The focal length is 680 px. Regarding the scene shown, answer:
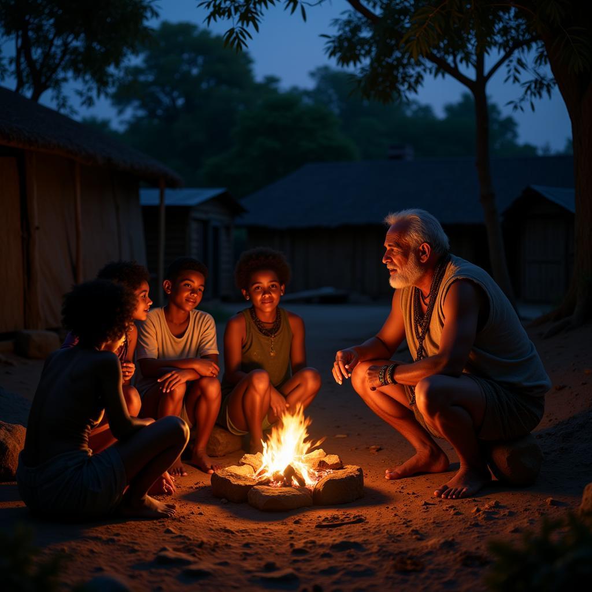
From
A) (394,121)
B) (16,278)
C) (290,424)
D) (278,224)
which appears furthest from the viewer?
(394,121)

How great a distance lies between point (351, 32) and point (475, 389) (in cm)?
816

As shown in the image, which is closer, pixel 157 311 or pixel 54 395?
pixel 54 395

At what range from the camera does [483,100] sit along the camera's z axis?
1009cm

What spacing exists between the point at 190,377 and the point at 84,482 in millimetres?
1419

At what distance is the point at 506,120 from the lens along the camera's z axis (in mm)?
63906

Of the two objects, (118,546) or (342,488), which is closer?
(118,546)

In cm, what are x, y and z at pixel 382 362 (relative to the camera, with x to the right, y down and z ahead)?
(55, 42, 436)

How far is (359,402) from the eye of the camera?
6926 mm

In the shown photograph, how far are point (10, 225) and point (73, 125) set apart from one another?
274 centimetres

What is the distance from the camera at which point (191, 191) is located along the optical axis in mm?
21078

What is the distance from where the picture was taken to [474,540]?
2979 millimetres

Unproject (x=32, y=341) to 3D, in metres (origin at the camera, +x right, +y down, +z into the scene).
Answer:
(-3.44, 0.60, 8.86)

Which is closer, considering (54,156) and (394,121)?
(54,156)

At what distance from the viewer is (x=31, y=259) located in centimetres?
951

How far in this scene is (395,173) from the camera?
1038 inches

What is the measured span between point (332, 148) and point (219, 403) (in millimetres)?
35866

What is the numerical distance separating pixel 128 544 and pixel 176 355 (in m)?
1.93

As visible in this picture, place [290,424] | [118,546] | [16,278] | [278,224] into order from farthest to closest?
[278,224], [16,278], [290,424], [118,546]

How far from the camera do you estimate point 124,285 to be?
331 cm

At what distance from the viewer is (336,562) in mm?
2850

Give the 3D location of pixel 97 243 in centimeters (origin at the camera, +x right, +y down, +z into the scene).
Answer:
(-337, -89, 1157)

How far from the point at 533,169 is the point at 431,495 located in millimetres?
22804
